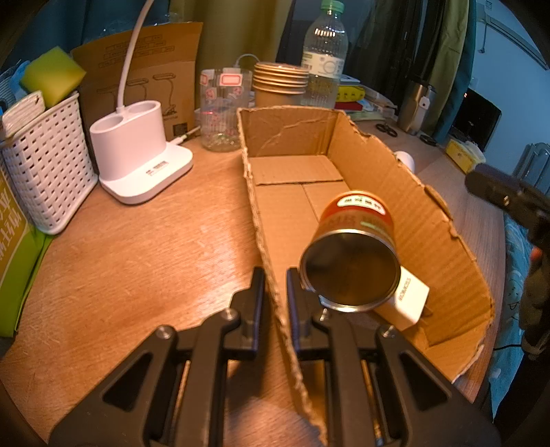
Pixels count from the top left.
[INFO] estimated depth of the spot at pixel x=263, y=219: 18.2 centimetres.
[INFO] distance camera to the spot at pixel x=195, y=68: 29.2 centimetres.
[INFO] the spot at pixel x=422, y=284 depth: 11.9 centimetres.
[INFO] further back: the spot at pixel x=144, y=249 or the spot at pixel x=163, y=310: The spot at pixel x=144, y=249.
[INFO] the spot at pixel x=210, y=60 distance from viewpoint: 28.6 centimetres.
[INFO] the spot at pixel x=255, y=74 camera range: 21.8 centimetres.
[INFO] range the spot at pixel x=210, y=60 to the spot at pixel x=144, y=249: 34.7 centimetres.
